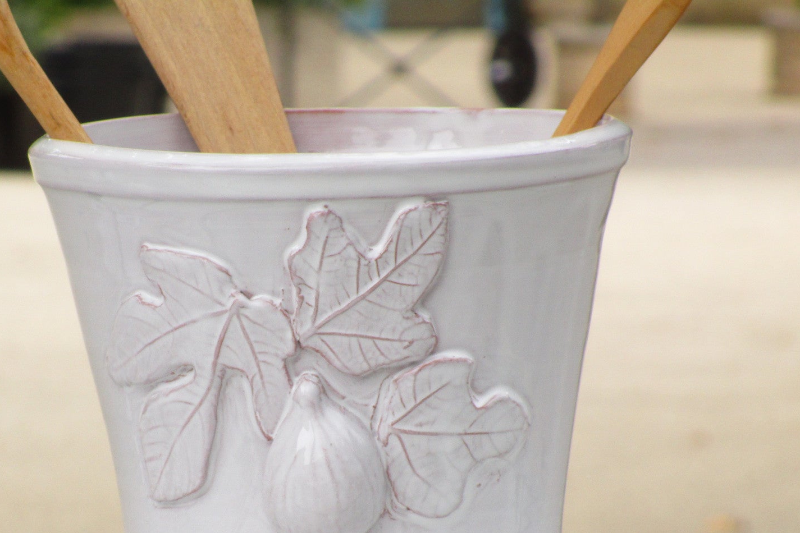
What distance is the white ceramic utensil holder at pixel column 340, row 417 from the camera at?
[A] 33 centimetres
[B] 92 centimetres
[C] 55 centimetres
C
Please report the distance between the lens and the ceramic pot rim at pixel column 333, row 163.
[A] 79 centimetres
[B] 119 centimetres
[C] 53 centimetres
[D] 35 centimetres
C
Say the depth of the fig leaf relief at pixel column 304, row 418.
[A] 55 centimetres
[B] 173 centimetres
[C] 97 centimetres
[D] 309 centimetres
A
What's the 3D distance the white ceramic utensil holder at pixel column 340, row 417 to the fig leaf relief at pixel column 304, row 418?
1 centimetre.
